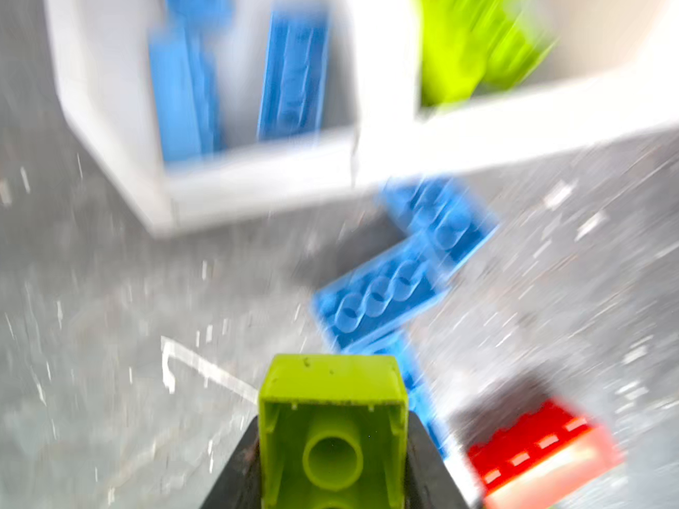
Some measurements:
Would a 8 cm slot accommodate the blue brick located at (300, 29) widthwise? yes
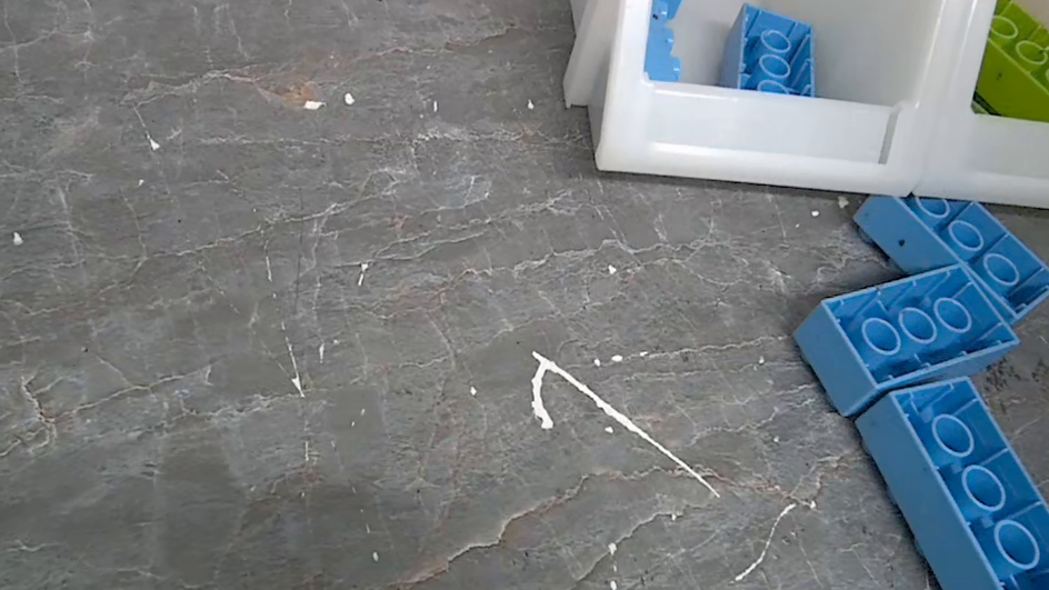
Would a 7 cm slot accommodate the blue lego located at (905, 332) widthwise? yes
